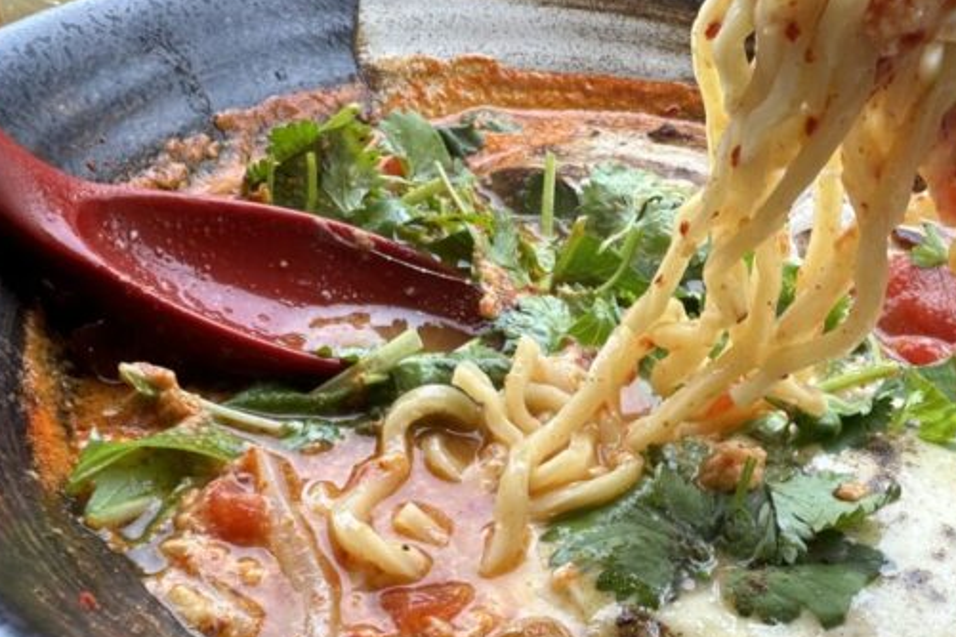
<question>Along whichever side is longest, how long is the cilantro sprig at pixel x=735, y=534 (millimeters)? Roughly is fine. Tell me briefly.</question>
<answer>47 mm, roughly.</answer>
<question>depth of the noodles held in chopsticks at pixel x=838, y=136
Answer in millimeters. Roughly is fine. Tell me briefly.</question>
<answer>232 mm from the camera.</answer>
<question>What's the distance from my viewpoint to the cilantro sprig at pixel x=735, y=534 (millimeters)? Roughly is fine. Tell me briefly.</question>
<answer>Estimated at 255 mm.</answer>
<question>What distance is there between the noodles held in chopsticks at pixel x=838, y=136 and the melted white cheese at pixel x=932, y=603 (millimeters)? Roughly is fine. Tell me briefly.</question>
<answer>Roughly 68 mm in a straight line.</answer>
